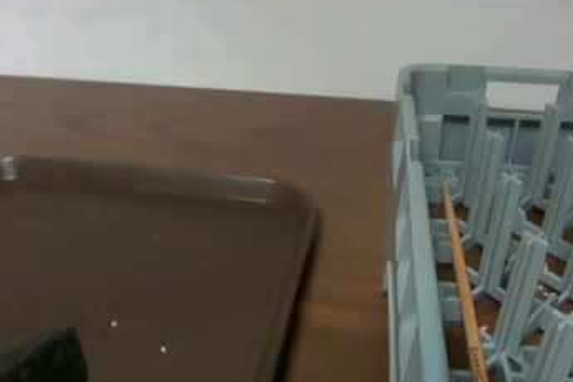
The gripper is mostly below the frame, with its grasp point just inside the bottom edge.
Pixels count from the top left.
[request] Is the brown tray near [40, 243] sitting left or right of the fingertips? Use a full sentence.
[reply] To bring the tool in line with the brown tray near [40, 243], nudge it left.
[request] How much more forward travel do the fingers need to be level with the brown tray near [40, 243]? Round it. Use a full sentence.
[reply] To be level with the brown tray near [40, 243], the gripper must still advance 25 centimeters.
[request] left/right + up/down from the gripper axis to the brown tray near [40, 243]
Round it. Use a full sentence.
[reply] Aligning the claw with the brown tray near [40, 243] in the tool frame takes 21 centimeters to the left and 13 centimeters down.
